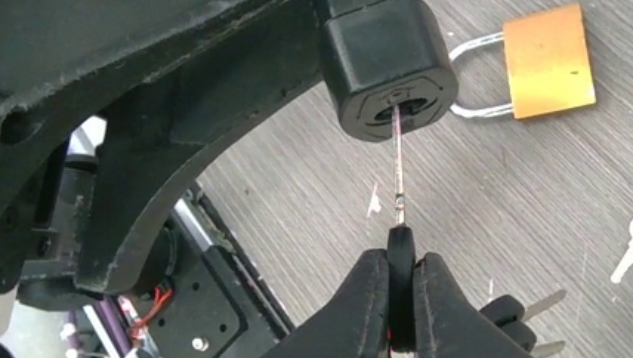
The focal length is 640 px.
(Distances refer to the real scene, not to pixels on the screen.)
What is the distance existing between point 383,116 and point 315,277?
12.75 inches

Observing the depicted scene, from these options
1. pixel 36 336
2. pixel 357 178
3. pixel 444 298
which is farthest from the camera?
pixel 36 336

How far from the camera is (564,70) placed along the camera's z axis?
0.368 meters

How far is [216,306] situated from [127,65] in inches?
14.51

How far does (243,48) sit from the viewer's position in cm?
18.6

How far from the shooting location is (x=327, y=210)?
45.5 centimetres

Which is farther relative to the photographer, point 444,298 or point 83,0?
point 83,0

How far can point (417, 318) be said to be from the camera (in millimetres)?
112

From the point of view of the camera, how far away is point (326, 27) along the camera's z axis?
5.09 inches

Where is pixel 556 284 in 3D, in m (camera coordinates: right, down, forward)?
(0.143, 0.063, 0.364)

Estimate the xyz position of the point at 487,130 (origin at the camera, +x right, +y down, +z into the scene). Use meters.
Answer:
(0.111, -0.031, 0.405)

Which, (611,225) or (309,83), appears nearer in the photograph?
(309,83)

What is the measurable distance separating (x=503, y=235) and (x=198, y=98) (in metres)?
0.255

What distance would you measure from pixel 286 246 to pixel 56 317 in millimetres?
227

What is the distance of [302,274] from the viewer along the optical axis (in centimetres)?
45.6

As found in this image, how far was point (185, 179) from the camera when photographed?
0.639ft

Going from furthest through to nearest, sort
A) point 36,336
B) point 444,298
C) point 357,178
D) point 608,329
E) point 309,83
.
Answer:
point 36,336 → point 357,178 → point 608,329 → point 309,83 → point 444,298

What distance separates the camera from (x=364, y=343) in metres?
0.093

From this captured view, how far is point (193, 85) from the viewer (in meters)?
0.188

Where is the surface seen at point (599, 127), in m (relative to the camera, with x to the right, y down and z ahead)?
(0.172, -0.031, 0.368)

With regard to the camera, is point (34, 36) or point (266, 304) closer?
point (34, 36)

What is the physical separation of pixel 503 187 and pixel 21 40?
0.315m

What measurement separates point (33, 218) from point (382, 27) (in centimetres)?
10.5
